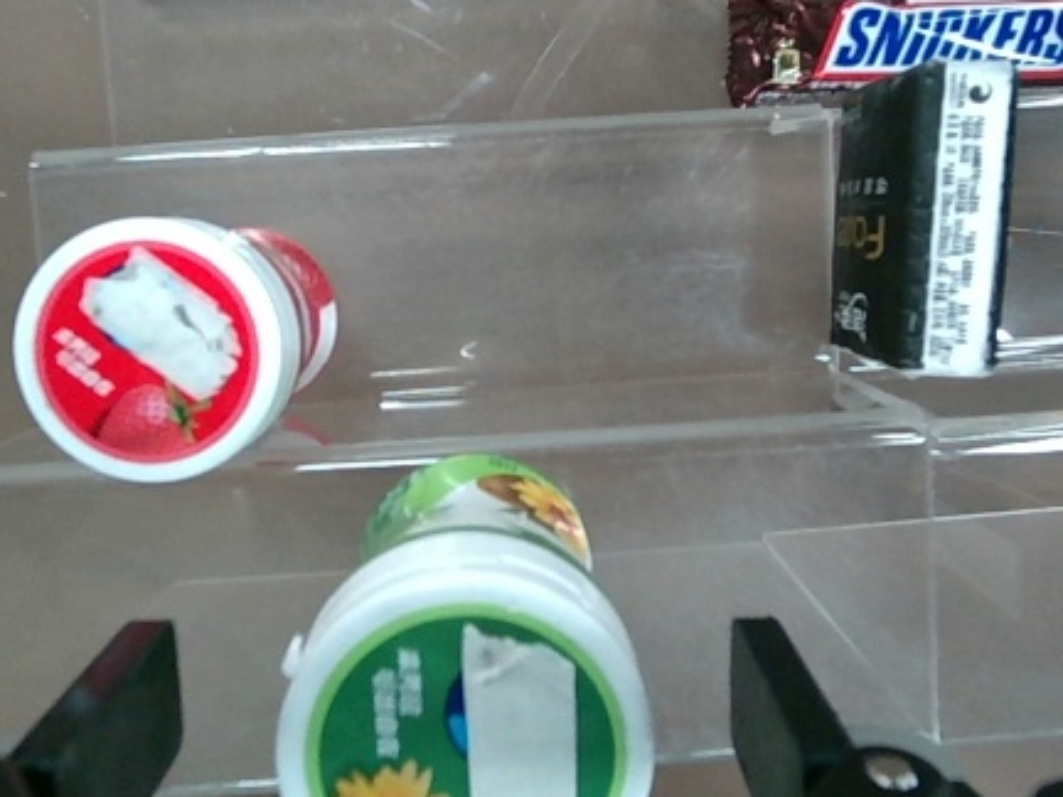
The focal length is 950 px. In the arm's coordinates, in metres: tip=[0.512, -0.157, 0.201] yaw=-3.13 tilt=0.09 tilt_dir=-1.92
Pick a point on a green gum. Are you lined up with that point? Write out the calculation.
Green gum: pixel (463, 712)
Spot straight below the gripper: (458, 632)
Offset right in the picture: about 0.002 m
Offset up in the picture: about -0.002 m
Picture right, in the arm's axes = (cos(yaw), sin(yaw)) = (cos(-3.13), sin(-3.13)) = (-1.000, -0.012)
Picture up, in the arm's axes = (-sin(yaw), cos(yaw)) = (0.012, -1.000)
Move = offset right * picture right + offset up * picture up = 0.002 * (-1.000, -0.012) + (-0.002) * (0.012, -1.000) = (-0.002, 0.002) m
Target = tip + move = (0.512, -0.157) + (-0.002, 0.002) = (0.510, -0.155) m
Distance to move = sqrt((-0.002)^2 + 0.002^2) = 0.003 m
Lined up (within 0.02 m)? 0.003 < 0.02, so yes
